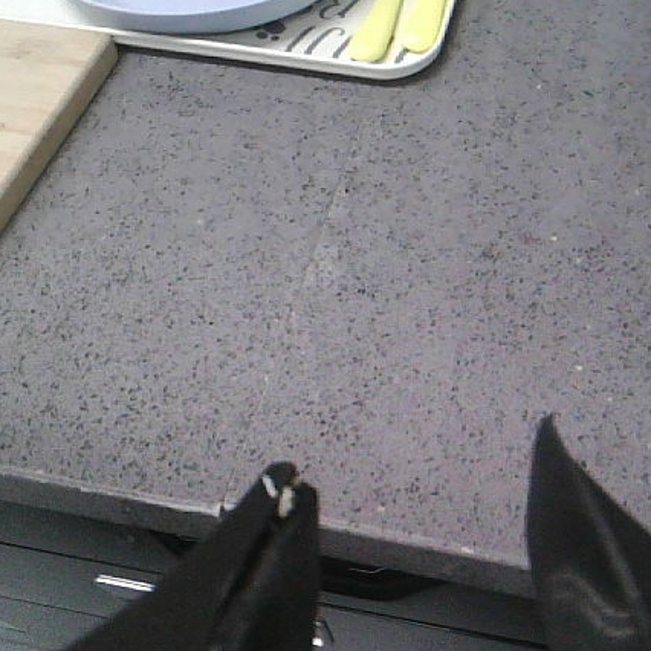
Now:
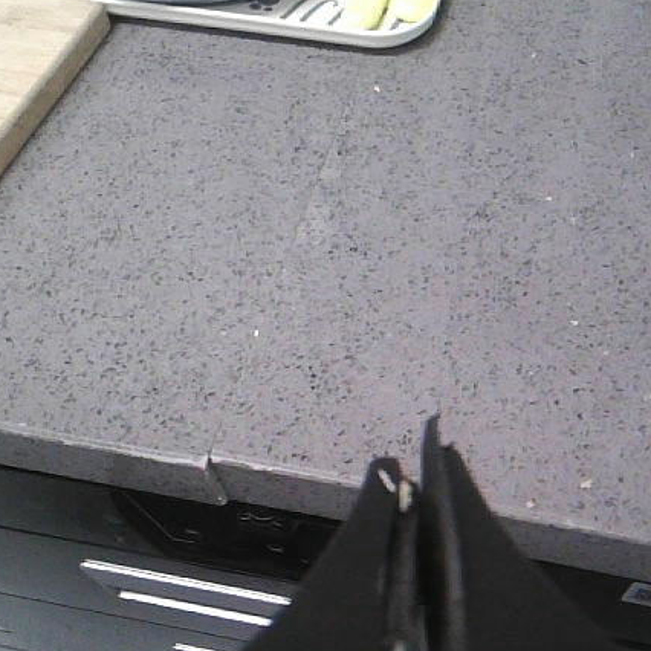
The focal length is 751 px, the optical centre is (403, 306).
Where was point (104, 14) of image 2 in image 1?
[112, 46]
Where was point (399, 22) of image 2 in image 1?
[405, 52]
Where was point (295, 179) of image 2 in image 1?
[303, 218]
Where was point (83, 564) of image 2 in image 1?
[97, 579]
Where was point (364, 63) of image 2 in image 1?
[371, 95]
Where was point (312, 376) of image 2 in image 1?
[321, 423]
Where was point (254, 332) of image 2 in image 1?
[264, 377]
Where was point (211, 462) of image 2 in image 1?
[224, 510]
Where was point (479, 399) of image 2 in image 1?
[485, 446]
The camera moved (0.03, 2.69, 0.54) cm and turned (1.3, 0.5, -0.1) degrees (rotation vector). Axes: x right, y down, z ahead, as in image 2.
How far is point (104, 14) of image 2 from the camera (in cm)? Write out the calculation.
In image 1: (112, 46)
Lens distortion: small
With the camera's turn undone = (112, 46) rotated by (-1.3, -0.5, 0.1) degrees = (107, 64)
Shift in y = 64 - 14 = 50 px
Pixels from centre = 64 - 306 = -242 px
Depth = (focal length * move down - pixels from centre * move ahead) / shift = (751 * 2.69 - (-242) * 0.54) / 50 = (2020.19 - (-130.68)) / 50 = 2150.87 / 50 = 43.0 cm
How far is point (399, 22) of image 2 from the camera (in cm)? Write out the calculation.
In image 1: (405, 52)
Lens distortion: small
With the camera's turn undone = (405, 52) rotated by (-1.3, -0.5, 0.1) degrees = (399, 71)
Shift in y = 71 - 22 = 49 px
Pixels from centre = 71 - 306 = -235 px
Depth = (focal length * move down - pixels from centre * move ahead) / shift = (751 * 2.69 - (-235) * 0.54) / 49 = (2020.19 - (-126.9)) / 49 = 2147.09 / 49 = 43.8 cm
